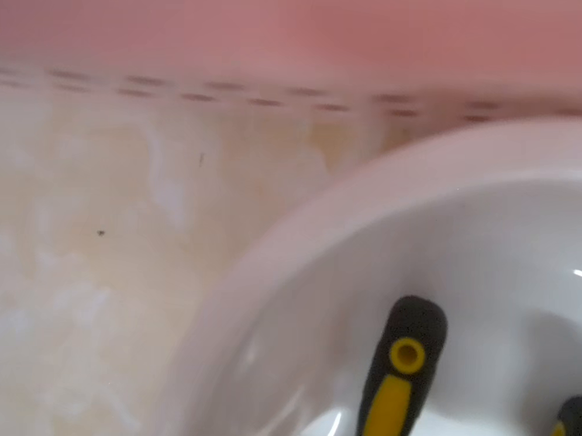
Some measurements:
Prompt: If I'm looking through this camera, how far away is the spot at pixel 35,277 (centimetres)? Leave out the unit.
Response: 14.6

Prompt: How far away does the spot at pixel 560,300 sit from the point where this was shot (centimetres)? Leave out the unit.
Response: 8.9

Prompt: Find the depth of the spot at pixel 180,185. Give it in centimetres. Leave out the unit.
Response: 12.7

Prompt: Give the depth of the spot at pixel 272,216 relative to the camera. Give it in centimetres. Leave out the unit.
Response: 11.7

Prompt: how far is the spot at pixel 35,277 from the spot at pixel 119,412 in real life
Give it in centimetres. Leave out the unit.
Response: 4.7

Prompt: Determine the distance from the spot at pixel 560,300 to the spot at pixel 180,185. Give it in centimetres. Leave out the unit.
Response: 11.0

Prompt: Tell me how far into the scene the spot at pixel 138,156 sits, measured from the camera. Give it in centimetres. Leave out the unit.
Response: 13.1

